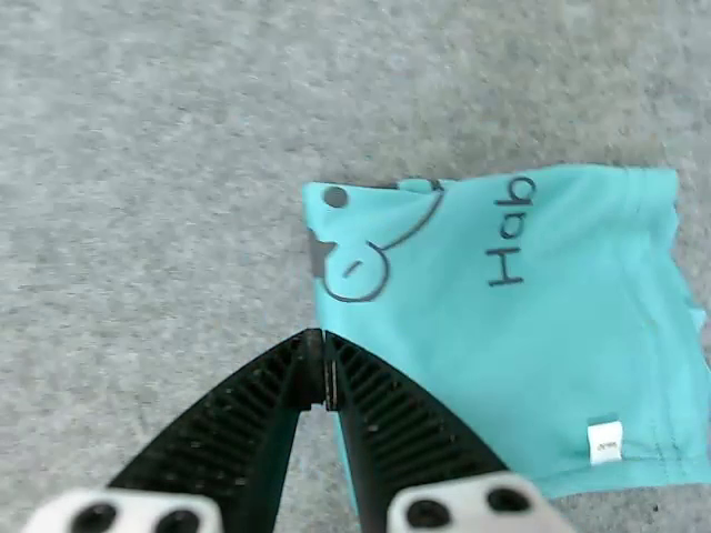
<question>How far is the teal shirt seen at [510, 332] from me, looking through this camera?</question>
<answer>208 millimetres.</answer>
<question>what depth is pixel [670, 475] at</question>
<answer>216 millimetres.</answer>
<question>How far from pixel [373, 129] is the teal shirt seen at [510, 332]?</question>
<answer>107 millimetres.</answer>
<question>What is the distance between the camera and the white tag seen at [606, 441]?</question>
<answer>213 millimetres.</answer>
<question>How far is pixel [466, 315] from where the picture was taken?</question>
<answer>205 millimetres.</answer>
